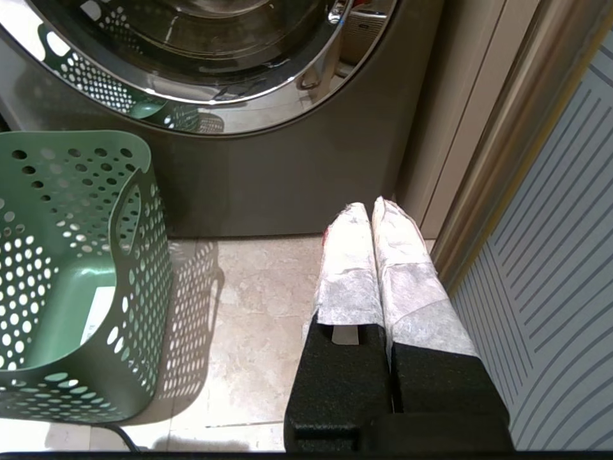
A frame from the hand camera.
<question>What distance is the spot at pixel (x=118, y=160) from the camera at? Round it.</question>
<answer>roughly 70 cm</answer>
<question>Any idea how far the spot at pixel (x=71, y=373) is from the spot at pixel (x=221, y=182)? Round it.</question>
<answer>roughly 40 cm</answer>
<question>Ranking the spot at pixel (x=405, y=38) and the spot at pixel (x=71, y=373) by distance from the camera, which comes out farther?</question>
<answer>the spot at pixel (x=405, y=38)</answer>
<question>What's the depth of the spot at pixel (x=297, y=238) in this frame? Round it.</question>
<answer>roughly 93 cm</answer>
